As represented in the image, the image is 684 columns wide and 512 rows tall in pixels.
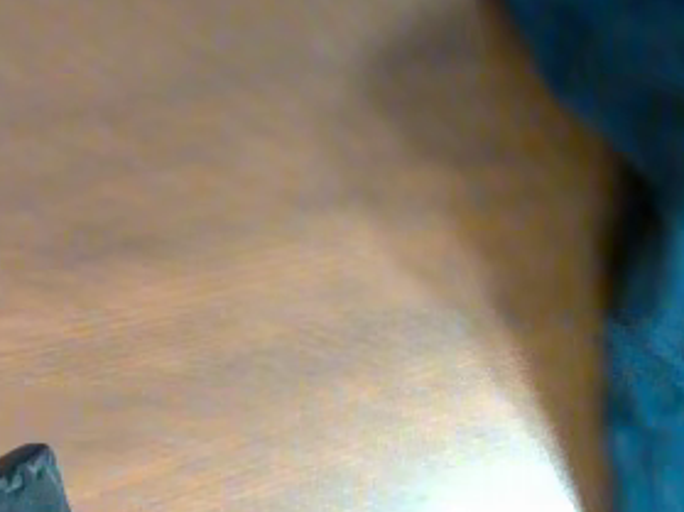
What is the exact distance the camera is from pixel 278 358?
0.246 meters

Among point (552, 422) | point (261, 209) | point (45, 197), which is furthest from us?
point (552, 422)

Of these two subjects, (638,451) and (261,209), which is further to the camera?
(638,451)

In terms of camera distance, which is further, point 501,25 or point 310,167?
point 501,25

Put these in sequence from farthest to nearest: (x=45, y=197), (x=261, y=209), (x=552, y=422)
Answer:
(x=552, y=422), (x=261, y=209), (x=45, y=197)

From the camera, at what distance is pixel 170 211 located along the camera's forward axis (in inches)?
9.35

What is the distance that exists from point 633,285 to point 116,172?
183 millimetres

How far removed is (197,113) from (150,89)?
1.5 cm

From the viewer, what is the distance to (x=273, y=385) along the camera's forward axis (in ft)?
0.802

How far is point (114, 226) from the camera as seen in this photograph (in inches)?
9.14

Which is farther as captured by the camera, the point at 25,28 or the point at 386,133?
the point at 386,133

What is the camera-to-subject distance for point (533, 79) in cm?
28.7

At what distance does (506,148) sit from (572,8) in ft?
0.206

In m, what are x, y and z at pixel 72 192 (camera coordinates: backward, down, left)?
(-0.229, -0.018, 0.072)

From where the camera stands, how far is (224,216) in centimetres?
24.3

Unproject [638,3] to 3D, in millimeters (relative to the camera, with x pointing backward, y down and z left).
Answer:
(-292, -98, -115)

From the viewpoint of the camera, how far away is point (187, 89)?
242 mm

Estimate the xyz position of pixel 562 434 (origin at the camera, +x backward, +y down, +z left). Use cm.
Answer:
(-27.9, 6.4, -7.9)

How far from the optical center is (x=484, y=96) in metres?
0.278

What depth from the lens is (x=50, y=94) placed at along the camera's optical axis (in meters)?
0.229

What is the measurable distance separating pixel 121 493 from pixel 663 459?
0.621ft

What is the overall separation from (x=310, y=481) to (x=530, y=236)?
112 millimetres

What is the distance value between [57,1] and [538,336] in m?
0.185
